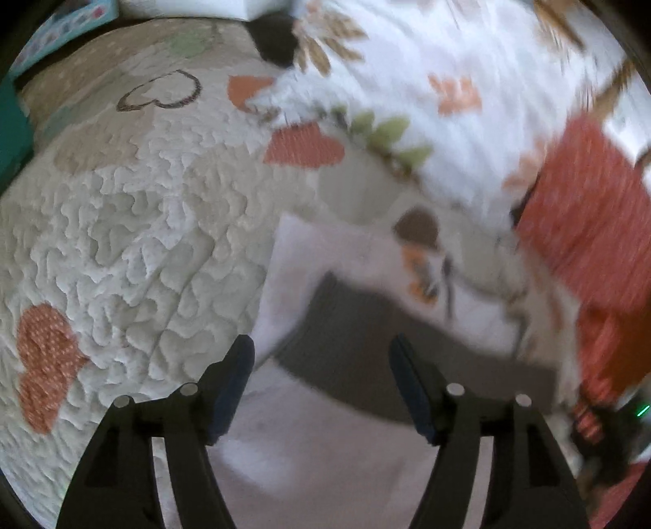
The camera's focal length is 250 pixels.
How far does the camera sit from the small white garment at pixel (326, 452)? 14.2cm
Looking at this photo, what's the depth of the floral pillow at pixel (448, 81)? 20.5cm
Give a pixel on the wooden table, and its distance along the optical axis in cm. This image doesn't seem to have a wooden table in it.
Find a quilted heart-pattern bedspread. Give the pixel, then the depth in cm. (122, 252), 13.8cm
